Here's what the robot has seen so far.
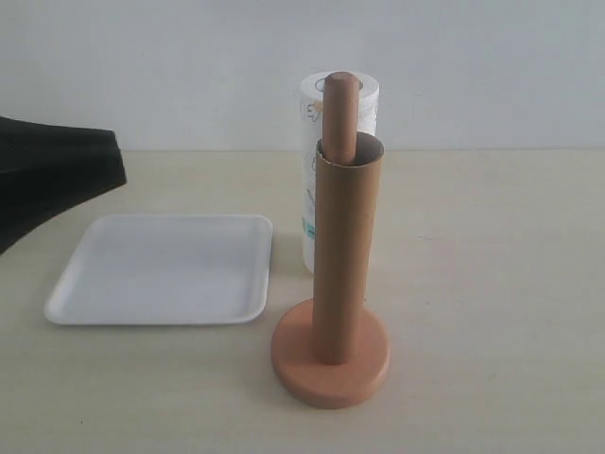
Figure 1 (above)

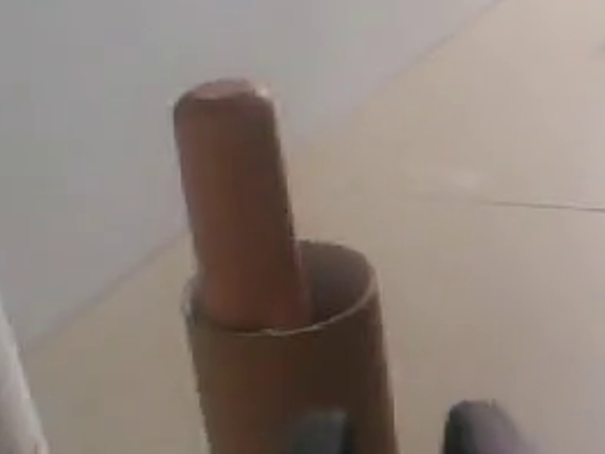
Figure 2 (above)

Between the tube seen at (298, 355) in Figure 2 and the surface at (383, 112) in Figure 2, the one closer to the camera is the tube seen at (298, 355) in Figure 2.
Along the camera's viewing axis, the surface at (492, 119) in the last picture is one thousand one hundred seventy-nine millimetres out.
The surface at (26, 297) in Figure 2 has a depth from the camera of eight hundred twenty-eight millimetres.
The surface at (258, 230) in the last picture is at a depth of two hundred sixty-one millimetres.
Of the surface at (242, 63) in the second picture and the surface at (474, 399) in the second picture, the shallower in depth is the surface at (474, 399) in the second picture.
